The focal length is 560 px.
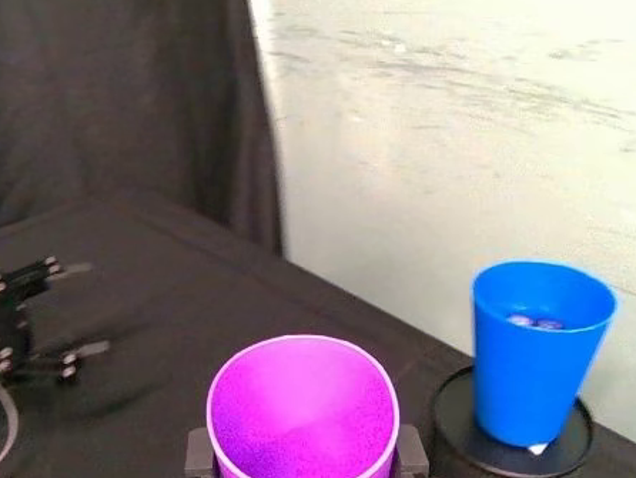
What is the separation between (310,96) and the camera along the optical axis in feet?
3.04

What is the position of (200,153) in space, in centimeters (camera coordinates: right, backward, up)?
(-19.8, -93.3, 14.3)

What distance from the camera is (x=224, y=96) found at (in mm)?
931

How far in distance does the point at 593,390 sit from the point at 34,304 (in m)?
0.68

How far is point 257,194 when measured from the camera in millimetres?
1028

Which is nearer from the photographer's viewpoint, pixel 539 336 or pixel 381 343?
pixel 539 336

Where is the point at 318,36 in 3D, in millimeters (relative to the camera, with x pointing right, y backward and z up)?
(-1, -863, 304)

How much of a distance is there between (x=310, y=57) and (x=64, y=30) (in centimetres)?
36.3

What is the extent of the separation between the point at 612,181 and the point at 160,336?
1.617 feet

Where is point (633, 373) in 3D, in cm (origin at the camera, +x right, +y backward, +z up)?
(36.7, -68.2, -15.7)

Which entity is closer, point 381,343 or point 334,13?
point 381,343

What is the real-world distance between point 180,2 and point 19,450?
0.66m

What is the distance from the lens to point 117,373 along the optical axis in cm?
48.7

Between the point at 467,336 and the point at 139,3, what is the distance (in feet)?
2.22

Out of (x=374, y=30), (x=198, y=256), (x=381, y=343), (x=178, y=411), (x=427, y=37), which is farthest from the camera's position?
(x=374, y=30)

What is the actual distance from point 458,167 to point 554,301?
1.570 ft

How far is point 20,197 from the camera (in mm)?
773

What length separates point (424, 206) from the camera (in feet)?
2.72

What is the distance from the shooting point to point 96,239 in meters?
0.71

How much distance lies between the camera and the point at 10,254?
68.0cm

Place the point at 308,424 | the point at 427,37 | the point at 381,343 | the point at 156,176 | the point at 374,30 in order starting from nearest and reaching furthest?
1. the point at 308,424
2. the point at 381,343
3. the point at 427,37
4. the point at 374,30
5. the point at 156,176

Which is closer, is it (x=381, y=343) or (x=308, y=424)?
(x=308, y=424)

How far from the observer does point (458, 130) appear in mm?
741
